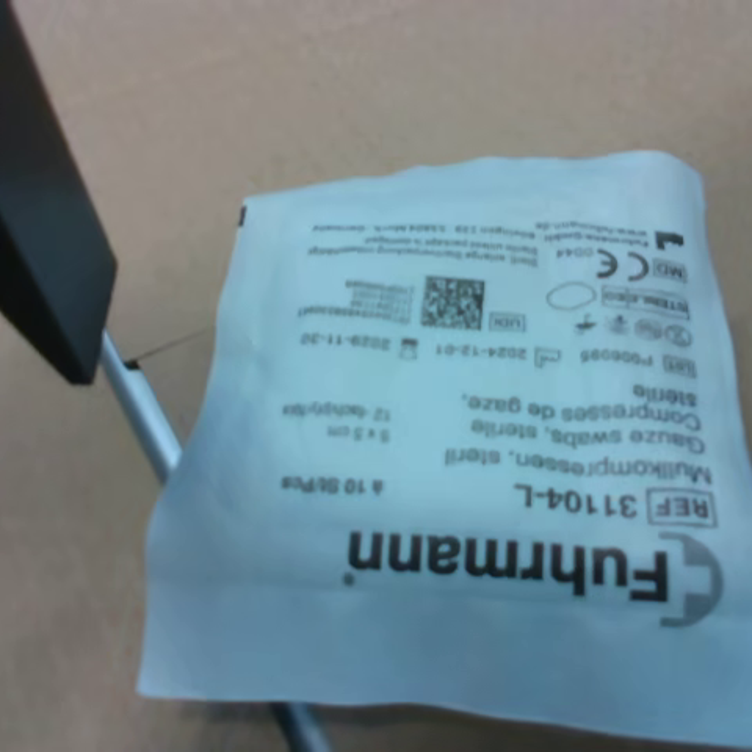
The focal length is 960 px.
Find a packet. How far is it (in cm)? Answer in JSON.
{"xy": [486, 472], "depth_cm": 11.4}
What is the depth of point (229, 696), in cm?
10.9
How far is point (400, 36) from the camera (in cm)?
23.6
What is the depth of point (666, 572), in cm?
10.7
